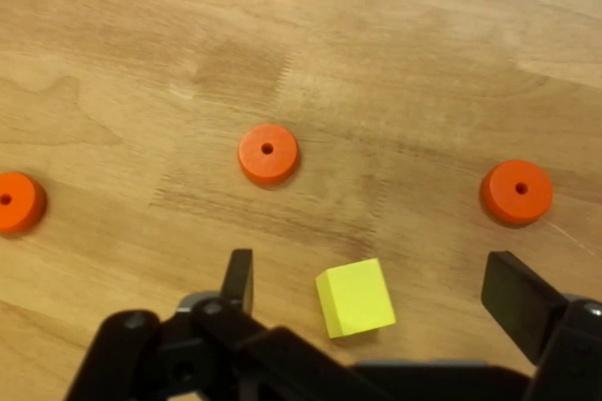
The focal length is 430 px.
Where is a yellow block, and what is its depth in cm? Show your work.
Location: (357, 306)
Opposite edges: (346, 265), (363, 331)
Size in the image = √((363 − 346)² + (331 − 265)²) = 68 px
True size ≈ 3.3 cm
Distance from the camera = focal length × true size / size in the image = 430 × 3.3 / 68 = 20.9 cm
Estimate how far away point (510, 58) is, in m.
0.280
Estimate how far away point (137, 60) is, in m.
0.291
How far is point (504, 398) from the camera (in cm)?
8.6
